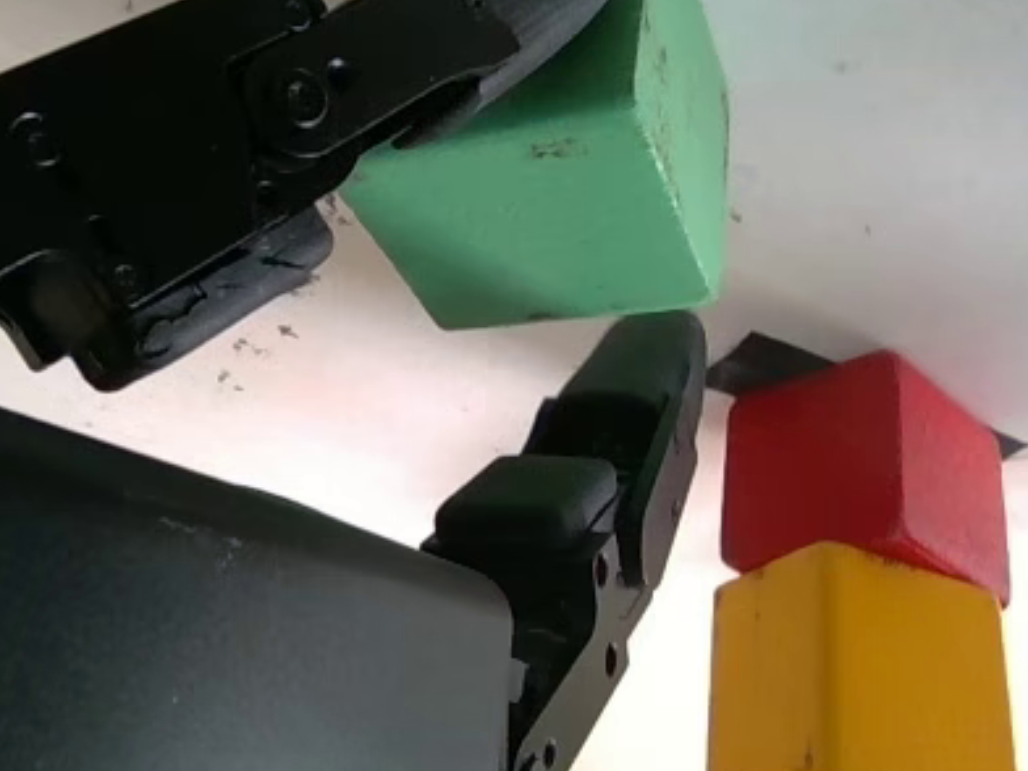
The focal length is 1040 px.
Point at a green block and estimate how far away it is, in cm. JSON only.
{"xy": [562, 200], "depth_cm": 14.3}
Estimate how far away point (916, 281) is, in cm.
22.0
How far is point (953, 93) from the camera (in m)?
0.177
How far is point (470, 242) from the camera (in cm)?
15.5
